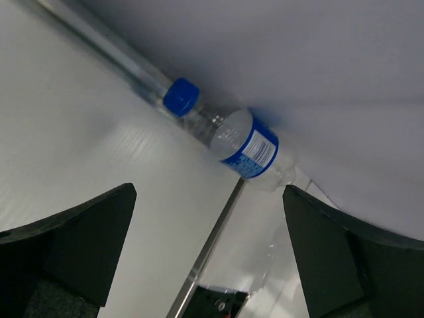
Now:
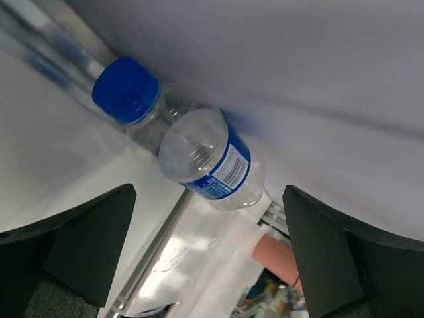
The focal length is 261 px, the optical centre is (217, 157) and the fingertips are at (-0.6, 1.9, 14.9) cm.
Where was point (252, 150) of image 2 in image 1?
[281, 139]
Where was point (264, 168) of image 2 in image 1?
[296, 155]
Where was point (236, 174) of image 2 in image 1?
[264, 154]
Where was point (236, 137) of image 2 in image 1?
[264, 128]
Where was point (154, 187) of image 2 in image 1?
[211, 171]
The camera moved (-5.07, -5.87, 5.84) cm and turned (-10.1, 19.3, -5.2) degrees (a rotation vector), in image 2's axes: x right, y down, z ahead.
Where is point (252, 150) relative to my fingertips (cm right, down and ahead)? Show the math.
In image 1: (281, 139)
Lens distortion: small
Without the rotation = (281, 139) rotated by (10.1, -19.3, 5.2) degrees = (196, 94)
Parallax in x = 196 - 252 = -56 px
Pixels from centre = 196 - 217 = -21 px
Depth = (focal length × move right - pixels from centre × move ahead) / parallax = (261 × (-5.07) - (-21) × 5.84) / (-56) = (-1323.27 - (-122.64)) / (-56) = -1200.63 / (-56) = 21.4 cm
Right of the camera = (x - centre x) × depth / focal length = (252 - 217) × 21.4 / 261 = 2.9 cm
Down from the camera = (y - centre y) × depth / focal length = (150 - 157) × 21.4 / 261 = -0.6 cm
From the fingertips = (right, down, depth) - fingertips = (2.9, -0.6, 21.4) - (-0.6, 1.9, 14.9) = (3.5, -2.5, 6.5) cm
Is that point where the fingertips would close? no
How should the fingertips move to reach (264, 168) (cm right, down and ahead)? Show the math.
In image 1: (296, 155)
Lens distortion: small
Without the rotation = (296, 155) rotated by (10.1, -19.3, 5.2) degrees = (208, 112)
Parallax in x = 208 - 264 = -56 px
Pixels from centre = 208 - 217 = -9 px
Depth = (focal length × move right - pixels from centre × move ahead) / parallax = (261 × (-5.07) - (-9) × 5.84) / (-56) = (-1323.27 - (-52.56)) / (-56) = -1270.71 / (-56) = 22.7 cm
Right of the camera = (x - centre x) × depth / focal length = (264 - 217) × 22.7 / 261 = 4.1 cm
Down from the camera = (y - centre y) × depth / focal length = (168 - 157) × 22.7 / 261 = 1.0 cm
From the fingertips = (right, down, depth) - fingertips = (4.1, 1.0, 22.7) - (-0.6, 1.9, 14.9) = (4.7, -0.9, 7.8) cm
Is that point where the fingertips would close? no
